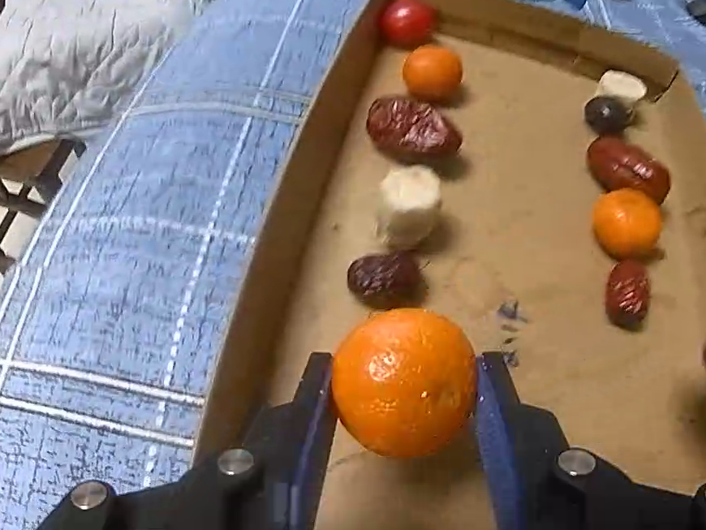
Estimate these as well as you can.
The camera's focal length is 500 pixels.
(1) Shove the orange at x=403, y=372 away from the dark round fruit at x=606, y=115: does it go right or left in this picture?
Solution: left
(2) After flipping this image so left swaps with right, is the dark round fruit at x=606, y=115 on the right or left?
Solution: left
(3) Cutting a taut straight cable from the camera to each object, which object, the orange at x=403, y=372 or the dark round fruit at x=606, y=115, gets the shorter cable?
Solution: the orange
